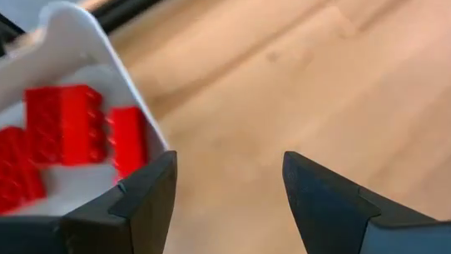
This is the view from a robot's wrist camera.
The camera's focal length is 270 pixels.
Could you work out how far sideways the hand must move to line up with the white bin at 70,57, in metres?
Taken left-right from the claw, the white bin at 70,57 is located 0.127 metres left.

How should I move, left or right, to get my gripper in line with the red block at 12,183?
The red block at 12,183 lies to the gripper's left.

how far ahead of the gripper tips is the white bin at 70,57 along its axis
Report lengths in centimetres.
The forward offset of the white bin at 70,57 from the gripper's fingertips along the approach axis is 13.0 centimetres.

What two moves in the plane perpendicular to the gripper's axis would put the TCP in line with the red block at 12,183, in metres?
To line the gripper up with the red block at 12,183 in its own frame, it should move 0.164 metres left and 0.063 metres down.

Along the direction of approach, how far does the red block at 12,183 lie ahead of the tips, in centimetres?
The along-axis distance from the fingertips to the red block at 12,183 works out to 8.0 centimetres.

